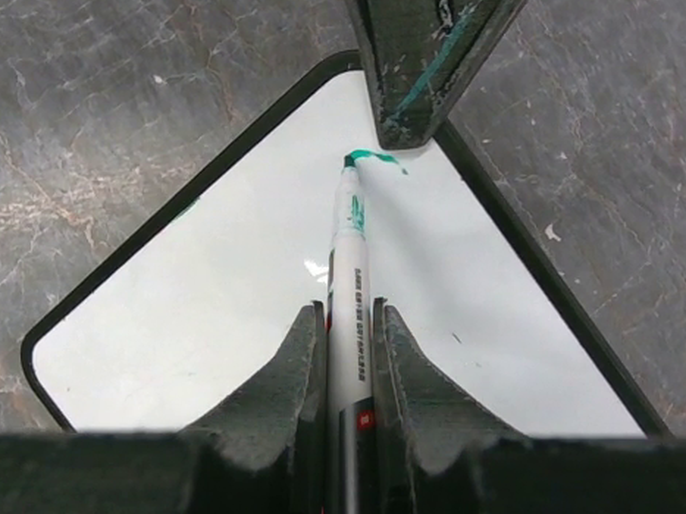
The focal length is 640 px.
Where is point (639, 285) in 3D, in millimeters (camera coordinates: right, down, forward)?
(173, 17, 364)

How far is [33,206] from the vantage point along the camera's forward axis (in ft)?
1.006

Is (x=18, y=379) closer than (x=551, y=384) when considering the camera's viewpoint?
No

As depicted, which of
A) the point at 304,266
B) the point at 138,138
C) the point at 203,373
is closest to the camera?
the point at 304,266

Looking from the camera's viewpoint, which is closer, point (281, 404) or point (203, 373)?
point (281, 404)

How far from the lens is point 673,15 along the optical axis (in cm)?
38.8

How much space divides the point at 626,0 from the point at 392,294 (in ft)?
0.977

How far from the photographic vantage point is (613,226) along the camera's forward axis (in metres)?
0.365

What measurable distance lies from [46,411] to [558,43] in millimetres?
340

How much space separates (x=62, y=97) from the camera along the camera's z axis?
1.032 ft

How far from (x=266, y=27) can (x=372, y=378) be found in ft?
0.862

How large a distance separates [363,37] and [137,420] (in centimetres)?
18.4

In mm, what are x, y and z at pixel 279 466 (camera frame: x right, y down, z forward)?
(-6, 21, 65)

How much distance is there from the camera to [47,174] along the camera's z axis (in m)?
0.310

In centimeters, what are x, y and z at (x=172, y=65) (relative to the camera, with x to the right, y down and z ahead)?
(-8.7, -9.9, 32.6)

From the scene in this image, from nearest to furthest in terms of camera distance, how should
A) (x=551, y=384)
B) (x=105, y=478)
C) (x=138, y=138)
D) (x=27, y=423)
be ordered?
(x=105, y=478) < (x=551, y=384) < (x=27, y=423) < (x=138, y=138)

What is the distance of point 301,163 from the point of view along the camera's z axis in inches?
7.73

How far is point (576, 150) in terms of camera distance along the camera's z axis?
14.39 inches

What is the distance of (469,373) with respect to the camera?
7.71 inches

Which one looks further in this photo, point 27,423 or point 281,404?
point 27,423

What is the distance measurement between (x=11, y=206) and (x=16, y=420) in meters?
0.100

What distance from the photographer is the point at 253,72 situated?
33.4 cm
